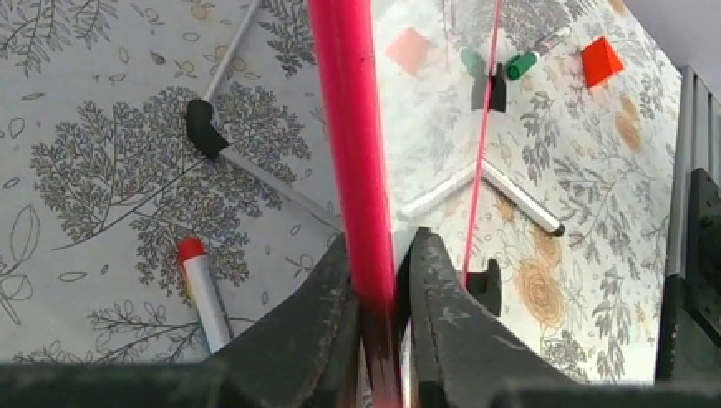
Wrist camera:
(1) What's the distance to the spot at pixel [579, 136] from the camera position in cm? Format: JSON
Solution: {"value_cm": 54.5}
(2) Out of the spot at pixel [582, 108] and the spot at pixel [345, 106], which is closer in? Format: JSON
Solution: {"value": "spot at pixel [345, 106]"}
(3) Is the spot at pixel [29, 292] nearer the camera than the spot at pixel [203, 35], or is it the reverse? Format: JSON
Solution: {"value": "spot at pixel [29, 292]"}
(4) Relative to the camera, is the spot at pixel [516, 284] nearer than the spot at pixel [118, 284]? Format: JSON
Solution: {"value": false}
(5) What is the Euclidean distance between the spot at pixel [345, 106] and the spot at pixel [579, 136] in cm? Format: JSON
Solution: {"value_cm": 50.1}
